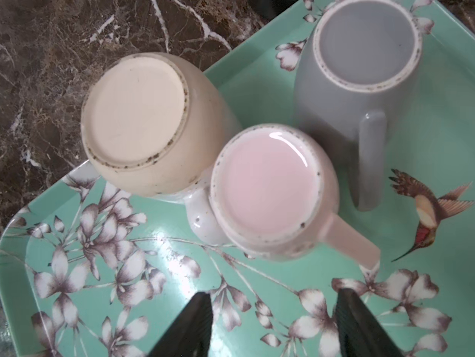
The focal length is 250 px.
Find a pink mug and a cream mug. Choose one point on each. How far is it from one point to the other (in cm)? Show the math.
Pink mug: at (265, 189), depth ≈ 11.6 cm
Cream mug: at (136, 118), depth ≈ 14.5 cm
Offset in the image plane ≈ 8.2 cm
Depth offset = 14.5 − 11.6 = 2.9 cm
Total distance = √(offset in the image plane² + depth offset²) = √(8.2² + 2.9²) = 8.7 cm
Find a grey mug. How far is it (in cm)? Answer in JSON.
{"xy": [363, 47], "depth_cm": 12.7}
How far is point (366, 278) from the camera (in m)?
0.195
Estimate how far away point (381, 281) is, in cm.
19.3
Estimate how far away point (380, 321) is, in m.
0.188
